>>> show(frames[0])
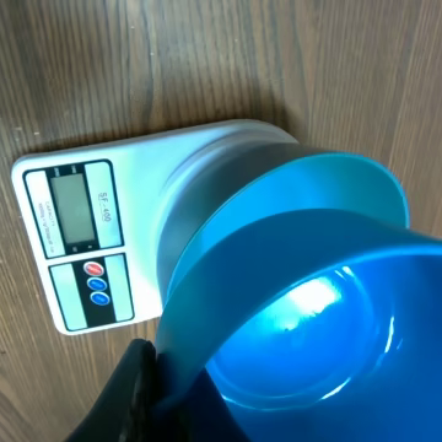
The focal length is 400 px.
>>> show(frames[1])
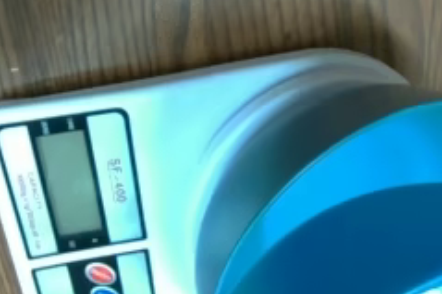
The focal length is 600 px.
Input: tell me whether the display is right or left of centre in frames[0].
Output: Left
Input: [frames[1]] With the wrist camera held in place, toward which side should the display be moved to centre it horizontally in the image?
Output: Right
